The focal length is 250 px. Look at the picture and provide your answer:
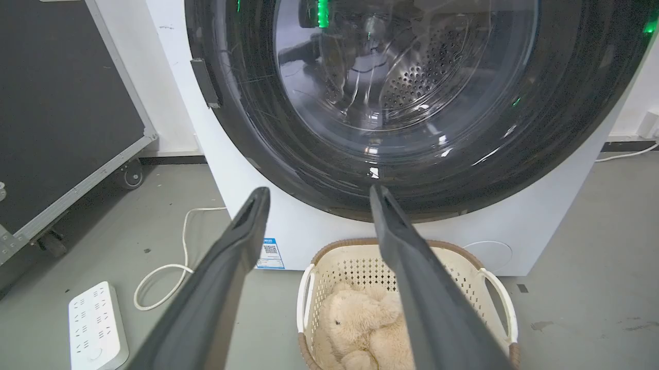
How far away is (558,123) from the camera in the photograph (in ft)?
0.938

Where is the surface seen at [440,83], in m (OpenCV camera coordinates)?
(0.162, -0.137, 0.355)

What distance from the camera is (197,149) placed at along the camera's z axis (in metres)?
1.115

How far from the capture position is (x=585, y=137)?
28.1cm

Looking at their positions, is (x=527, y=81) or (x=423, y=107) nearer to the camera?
(x=527, y=81)

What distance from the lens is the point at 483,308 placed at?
0.385 meters

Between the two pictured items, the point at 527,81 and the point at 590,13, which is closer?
the point at 590,13

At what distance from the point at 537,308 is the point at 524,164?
37.8 cm

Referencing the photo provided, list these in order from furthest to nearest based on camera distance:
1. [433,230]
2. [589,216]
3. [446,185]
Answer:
[589,216]
[433,230]
[446,185]

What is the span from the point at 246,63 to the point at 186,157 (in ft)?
3.271

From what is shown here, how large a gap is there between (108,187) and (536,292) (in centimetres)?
148.4

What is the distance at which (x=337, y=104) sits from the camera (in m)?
0.385

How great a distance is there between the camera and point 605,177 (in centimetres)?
77.3

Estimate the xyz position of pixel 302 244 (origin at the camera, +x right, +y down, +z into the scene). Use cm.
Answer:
(-5.0, 13.7, 52.9)

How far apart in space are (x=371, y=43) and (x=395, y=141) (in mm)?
145

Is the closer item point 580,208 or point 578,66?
point 578,66

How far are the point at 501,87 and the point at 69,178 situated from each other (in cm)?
112.1

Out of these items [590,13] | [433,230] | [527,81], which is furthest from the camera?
[433,230]

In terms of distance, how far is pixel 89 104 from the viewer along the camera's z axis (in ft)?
2.626

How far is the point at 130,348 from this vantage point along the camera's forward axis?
517 millimetres

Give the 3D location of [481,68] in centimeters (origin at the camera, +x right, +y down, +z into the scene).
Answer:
(20.6, -14.8, 32.9)

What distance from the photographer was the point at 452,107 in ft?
1.191

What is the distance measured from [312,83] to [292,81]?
29 millimetres
